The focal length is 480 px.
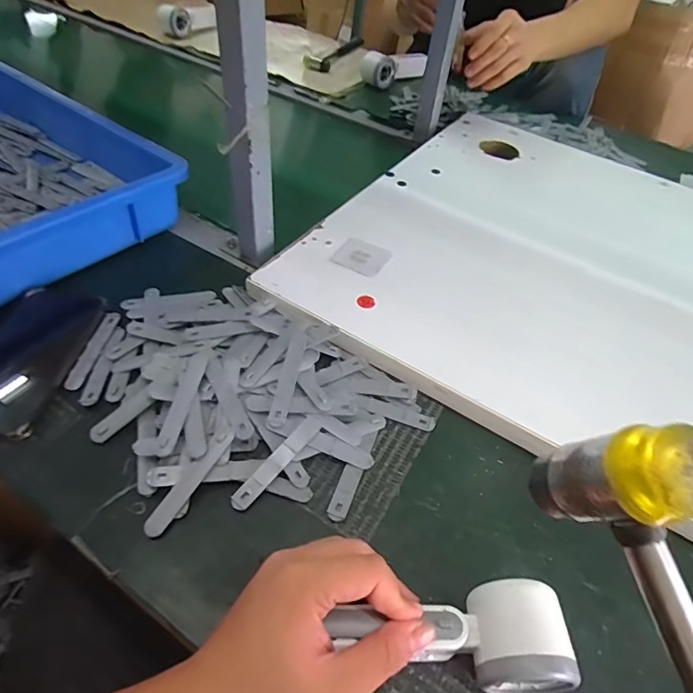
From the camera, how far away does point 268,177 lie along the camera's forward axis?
49.4 cm

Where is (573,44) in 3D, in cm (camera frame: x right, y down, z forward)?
(41.8, -55.7, 88.9)

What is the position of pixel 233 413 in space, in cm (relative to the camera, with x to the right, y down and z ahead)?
(-9.4, 5.5, 40.0)

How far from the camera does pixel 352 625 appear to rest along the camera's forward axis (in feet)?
0.94

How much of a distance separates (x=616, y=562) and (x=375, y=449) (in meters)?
0.20

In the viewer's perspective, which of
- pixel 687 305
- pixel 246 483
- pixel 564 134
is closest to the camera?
pixel 246 483

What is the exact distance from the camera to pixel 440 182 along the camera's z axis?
2.251 feet

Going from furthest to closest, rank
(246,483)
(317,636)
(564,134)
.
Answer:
(564,134) > (246,483) > (317,636)

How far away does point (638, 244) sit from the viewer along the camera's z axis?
0.66m

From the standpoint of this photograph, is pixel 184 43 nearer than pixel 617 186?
No

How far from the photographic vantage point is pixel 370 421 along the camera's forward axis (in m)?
0.42

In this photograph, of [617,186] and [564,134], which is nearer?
[617,186]

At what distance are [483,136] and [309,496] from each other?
661 mm

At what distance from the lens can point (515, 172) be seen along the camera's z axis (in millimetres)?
720

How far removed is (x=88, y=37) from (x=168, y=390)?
1736 millimetres

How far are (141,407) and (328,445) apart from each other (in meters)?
0.16

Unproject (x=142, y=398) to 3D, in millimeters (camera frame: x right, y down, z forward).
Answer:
(-173, 44, 410)

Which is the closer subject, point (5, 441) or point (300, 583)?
point (300, 583)

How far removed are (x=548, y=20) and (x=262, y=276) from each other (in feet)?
2.56

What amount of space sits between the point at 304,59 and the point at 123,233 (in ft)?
2.31

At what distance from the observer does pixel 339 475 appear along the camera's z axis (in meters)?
0.39

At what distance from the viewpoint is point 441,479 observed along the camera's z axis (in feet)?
1.32

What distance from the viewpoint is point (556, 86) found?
3.130 ft
